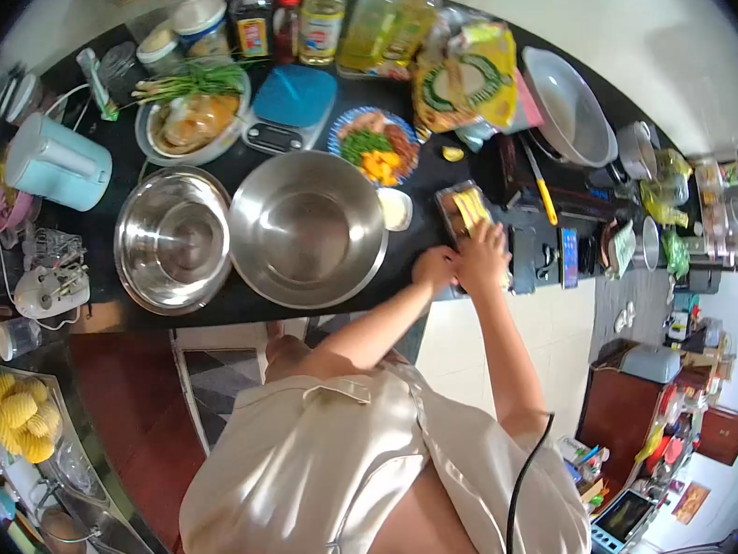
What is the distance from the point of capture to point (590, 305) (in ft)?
5.794

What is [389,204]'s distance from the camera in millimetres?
518

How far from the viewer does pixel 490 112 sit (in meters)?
0.409

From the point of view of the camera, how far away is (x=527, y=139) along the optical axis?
502mm

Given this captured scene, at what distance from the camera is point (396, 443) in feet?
0.711

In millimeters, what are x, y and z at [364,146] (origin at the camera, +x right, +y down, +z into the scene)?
(-9, -243, 498)

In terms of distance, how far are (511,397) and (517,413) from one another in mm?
28

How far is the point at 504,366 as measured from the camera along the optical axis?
15.10 inches

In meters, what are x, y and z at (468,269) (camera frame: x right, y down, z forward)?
(0.165, -0.014, 0.458)

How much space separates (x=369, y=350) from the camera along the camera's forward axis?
1.405 feet

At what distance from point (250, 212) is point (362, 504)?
1.345ft

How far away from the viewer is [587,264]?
67.2 cm

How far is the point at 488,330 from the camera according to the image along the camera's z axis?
1.352 feet

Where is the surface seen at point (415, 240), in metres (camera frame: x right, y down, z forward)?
(0.088, -0.070, 0.540)

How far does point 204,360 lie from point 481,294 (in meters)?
1.295

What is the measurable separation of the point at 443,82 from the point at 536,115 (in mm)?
180
